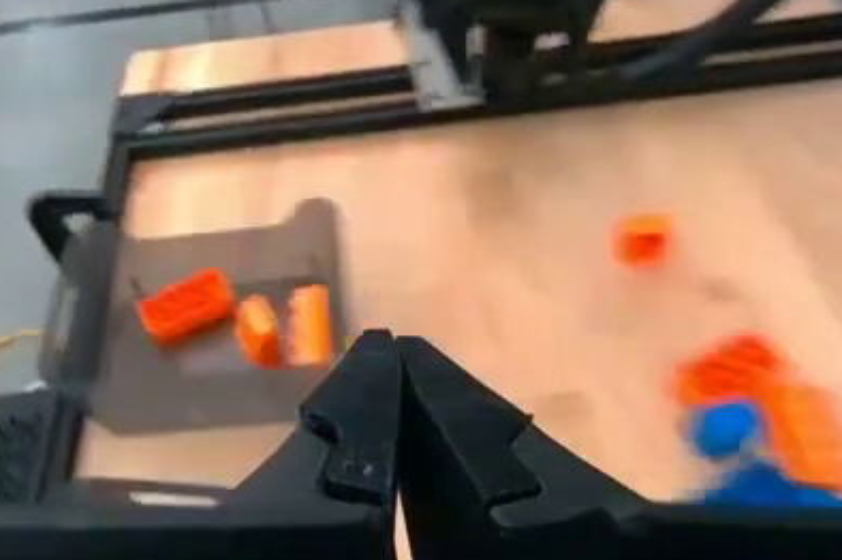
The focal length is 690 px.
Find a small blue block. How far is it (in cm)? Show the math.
Position in the image: (725, 424)
Opposite edges: (721, 404), (730, 455)
Apparent size = sqrt((730 - 721)^2 + (455 - 404)^2) = 52 px
Real size: about 3.0 cm
Distance = focal length * real size / apparent size = 690 * 3.0 / 52 = 39.8 cm
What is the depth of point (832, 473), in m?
0.395
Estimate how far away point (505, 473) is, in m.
0.063
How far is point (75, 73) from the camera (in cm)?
225.9
